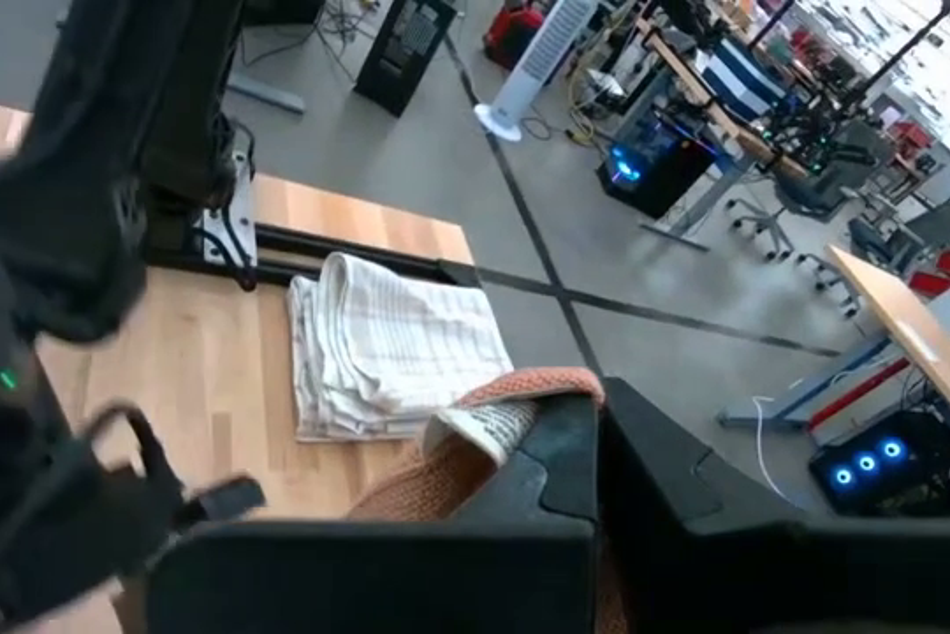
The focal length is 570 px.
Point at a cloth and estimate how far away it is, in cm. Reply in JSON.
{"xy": [394, 335], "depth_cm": 60.8}
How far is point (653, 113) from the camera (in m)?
3.468
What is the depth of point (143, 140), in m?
0.281
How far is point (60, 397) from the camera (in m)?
0.430
